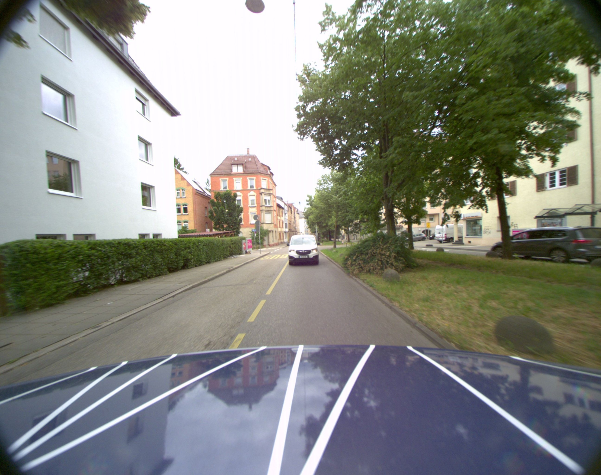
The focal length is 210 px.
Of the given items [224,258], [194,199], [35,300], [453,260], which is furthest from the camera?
[194,199]

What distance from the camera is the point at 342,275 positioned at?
893 cm

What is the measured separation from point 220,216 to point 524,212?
93.9 ft

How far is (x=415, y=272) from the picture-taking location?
7.73m

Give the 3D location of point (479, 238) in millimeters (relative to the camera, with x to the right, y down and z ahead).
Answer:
(18740, -154, 22211)

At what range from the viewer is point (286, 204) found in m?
63.7

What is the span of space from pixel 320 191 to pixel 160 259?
53.8ft

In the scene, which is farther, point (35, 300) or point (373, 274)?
point (373, 274)

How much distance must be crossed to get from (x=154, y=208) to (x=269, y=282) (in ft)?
35.1

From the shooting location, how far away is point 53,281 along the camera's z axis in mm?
5341

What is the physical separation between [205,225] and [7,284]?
40318 millimetres

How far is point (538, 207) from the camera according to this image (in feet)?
54.3

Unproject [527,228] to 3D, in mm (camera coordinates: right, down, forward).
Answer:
(18093, -881, 16918)

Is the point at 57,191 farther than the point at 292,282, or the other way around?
the point at 57,191

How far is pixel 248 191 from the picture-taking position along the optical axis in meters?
39.1

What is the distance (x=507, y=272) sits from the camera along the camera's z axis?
22.5 ft

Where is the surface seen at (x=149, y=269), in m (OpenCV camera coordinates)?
(-6.26, 1.21, 8.69)

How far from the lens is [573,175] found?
14.3 metres

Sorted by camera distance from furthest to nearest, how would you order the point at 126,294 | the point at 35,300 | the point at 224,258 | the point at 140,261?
the point at 224,258 > the point at 140,261 > the point at 126,294 > the point at 35,300

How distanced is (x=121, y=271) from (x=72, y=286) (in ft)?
5.85

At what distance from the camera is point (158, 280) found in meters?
9.24

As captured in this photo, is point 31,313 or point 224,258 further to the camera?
point 224,258

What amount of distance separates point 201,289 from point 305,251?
6436mm
